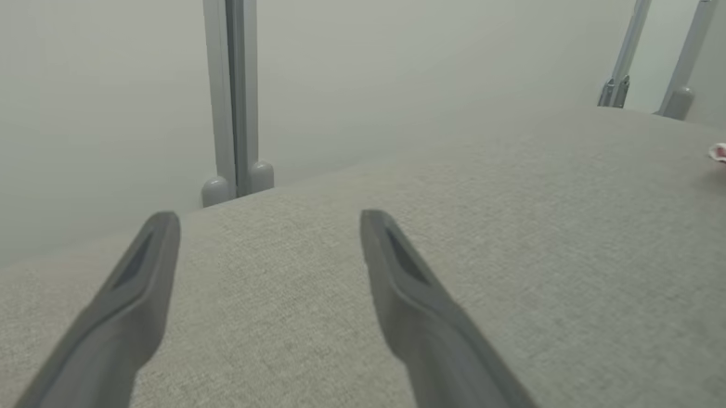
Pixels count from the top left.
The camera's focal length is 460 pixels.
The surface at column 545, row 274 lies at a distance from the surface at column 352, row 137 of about 0.53 metres.
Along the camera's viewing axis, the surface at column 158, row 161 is 0.54 metres out.
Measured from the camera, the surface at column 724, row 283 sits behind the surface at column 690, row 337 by 0.04 metres.
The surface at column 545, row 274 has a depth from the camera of 0.26 metres.
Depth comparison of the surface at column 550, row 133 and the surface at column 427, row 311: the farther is the surface at column 550, row 133.
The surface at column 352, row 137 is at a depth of 0.75 metres.
